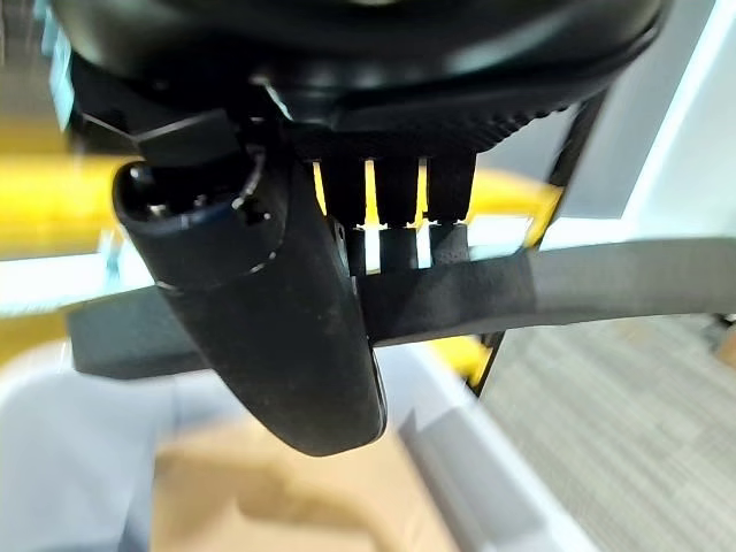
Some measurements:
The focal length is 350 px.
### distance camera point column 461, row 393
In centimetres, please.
33.6cm.

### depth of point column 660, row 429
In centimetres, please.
90.9cm.

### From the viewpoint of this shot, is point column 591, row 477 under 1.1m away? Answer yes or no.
Yes.

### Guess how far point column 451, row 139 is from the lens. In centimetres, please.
6.6cm.

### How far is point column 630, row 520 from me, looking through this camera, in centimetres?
71.2cm.

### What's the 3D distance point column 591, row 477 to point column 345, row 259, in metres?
0.955m.

